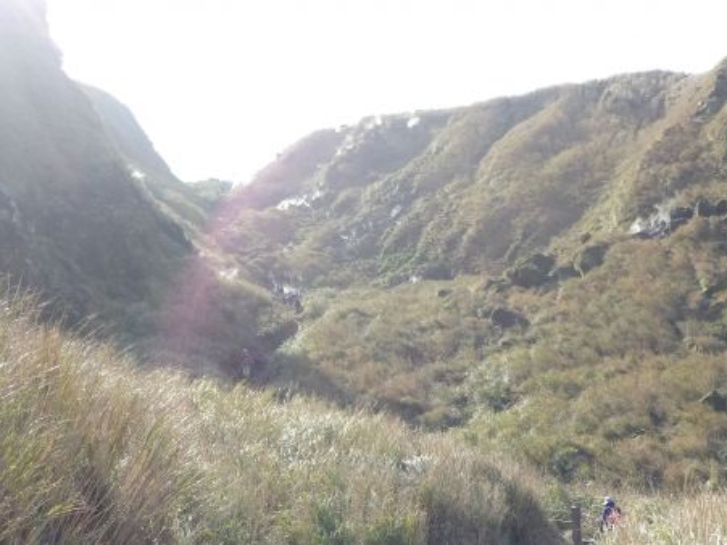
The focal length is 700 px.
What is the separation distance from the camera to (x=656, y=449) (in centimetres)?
1644

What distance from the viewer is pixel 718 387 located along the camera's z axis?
59.2 ft

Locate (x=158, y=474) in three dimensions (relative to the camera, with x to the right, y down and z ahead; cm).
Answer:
(-120, 119, 418)

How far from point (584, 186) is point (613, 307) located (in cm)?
1681

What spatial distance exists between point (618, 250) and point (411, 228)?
889 inches

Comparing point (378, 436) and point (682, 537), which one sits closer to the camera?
point (682, 537)

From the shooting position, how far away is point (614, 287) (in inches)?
1024

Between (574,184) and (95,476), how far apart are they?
131 feet

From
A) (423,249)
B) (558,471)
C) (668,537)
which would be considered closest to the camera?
(668,537)

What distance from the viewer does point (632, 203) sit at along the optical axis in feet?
103

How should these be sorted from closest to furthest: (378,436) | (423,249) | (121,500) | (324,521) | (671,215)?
(121,500), (324,521), (378,436), (671,215), (423,249)

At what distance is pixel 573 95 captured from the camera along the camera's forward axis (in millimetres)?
53496

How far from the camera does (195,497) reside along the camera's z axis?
460 cm

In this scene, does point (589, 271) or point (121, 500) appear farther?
point (589, 271)

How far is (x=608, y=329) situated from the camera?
23.7 m

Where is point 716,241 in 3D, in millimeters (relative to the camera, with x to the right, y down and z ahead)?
(13169, -1175, 25219)

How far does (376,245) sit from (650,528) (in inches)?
1822

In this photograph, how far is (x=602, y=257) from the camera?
2892 centimetres

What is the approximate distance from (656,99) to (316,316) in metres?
27.3

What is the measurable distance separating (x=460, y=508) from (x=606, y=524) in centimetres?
332

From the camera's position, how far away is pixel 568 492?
1267 cm

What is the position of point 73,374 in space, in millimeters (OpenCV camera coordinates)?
(-1721, 609, 4255)

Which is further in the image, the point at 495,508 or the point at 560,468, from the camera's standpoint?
the point at 560,468
